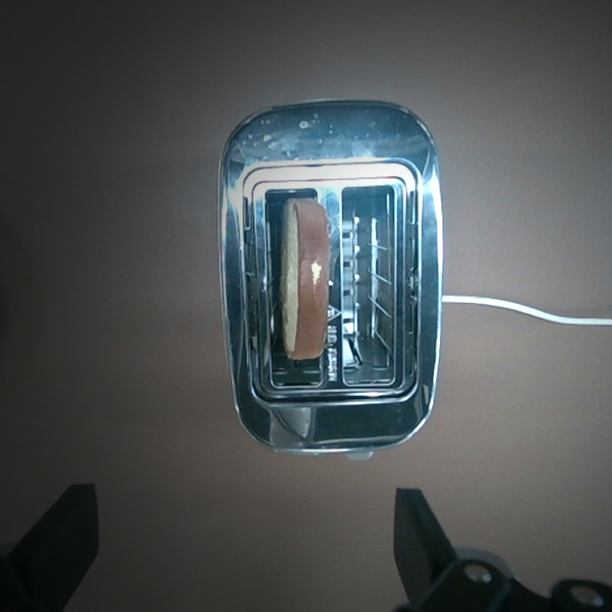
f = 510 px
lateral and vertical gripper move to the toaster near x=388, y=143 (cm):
right by 8 and up by 15
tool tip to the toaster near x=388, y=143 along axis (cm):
19
